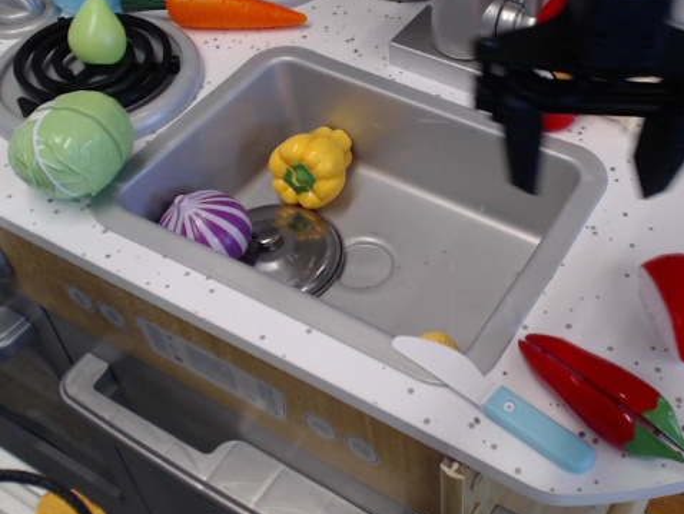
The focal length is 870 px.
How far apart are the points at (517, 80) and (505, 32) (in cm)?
1.9
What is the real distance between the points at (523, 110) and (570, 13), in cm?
4.2
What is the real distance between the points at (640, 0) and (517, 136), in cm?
7.0
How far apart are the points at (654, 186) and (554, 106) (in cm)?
5.8
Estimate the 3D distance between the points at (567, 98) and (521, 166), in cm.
3.3
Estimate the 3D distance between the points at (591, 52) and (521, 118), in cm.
3.6
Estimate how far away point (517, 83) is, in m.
0.321
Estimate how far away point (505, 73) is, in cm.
32.3
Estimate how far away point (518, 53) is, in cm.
31.3
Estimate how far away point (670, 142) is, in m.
0.333
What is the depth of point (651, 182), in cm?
35.2
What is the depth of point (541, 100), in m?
0.323
